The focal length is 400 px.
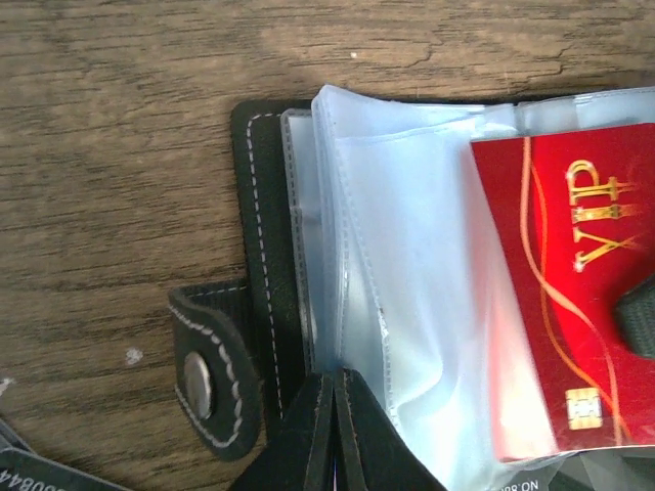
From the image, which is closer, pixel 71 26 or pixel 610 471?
pixel 71 26

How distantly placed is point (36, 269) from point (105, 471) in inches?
1.86

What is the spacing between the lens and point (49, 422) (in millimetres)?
86

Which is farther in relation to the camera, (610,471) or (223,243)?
(610,471)

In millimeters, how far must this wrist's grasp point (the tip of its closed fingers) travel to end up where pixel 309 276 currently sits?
29

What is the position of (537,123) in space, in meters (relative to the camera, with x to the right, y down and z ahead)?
(0.058, -0.036, 0.112)

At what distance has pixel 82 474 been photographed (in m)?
0.087

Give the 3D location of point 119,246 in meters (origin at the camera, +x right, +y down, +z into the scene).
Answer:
(-0.048, -0.001, 0.090)

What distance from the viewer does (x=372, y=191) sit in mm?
99

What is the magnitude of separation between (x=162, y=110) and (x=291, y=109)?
0.030m

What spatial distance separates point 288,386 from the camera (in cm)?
9.5

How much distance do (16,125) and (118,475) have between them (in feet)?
0.262

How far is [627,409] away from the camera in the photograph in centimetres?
10.3

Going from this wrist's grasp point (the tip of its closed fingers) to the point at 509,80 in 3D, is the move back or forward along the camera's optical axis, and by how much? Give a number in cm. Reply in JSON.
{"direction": "forward", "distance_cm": 2.2}

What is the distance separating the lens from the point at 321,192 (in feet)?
0.317

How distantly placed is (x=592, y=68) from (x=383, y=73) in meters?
0.072

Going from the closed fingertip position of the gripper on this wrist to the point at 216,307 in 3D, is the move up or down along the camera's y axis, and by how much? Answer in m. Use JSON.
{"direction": "up", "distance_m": 0.021}

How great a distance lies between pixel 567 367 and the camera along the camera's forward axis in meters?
0.104

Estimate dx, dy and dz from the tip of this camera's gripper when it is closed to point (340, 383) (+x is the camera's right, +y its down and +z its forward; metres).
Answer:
(0.001, -0.007, -0.011)

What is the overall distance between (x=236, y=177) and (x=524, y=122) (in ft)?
0.266

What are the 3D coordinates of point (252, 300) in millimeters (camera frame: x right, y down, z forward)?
(-19, 12, 95)

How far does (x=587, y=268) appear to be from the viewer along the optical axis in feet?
0.346

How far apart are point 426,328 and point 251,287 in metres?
0.044

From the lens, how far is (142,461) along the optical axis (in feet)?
0.297
